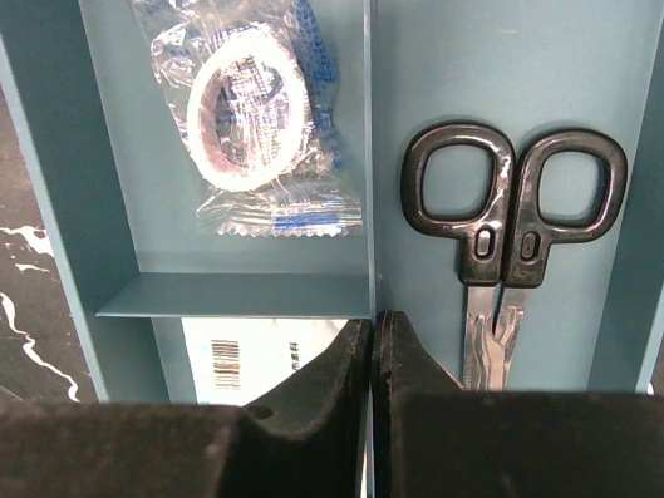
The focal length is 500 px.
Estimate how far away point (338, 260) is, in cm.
15.3
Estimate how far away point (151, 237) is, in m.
0.147
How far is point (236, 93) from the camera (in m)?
0.126
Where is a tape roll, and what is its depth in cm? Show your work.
Position in the image: (252, 47)
Opposite edges: (248, 30), (248, 190)
Apparent size = 190 - 30 = 160 px
Physical size ≈ 4.0 cm
Distance = focal length * physical size / apparent size = 500 * 4.0 / 160 = 12.5 cm
